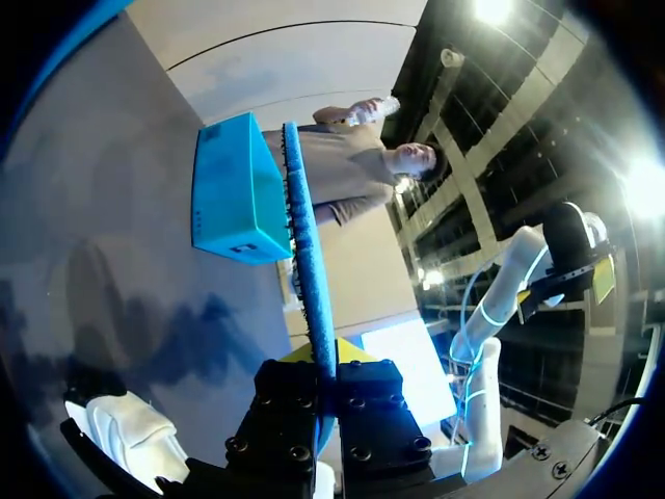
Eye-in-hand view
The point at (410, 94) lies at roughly 12.5 ft from the camera.
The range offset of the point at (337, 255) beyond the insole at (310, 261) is 8.1 ft.
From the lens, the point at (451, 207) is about 14.2 ft away.
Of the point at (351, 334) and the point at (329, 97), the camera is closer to the point at (329, 97).
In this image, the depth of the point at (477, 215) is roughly 11.6 ft.
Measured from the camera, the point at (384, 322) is 7.5 ft away.
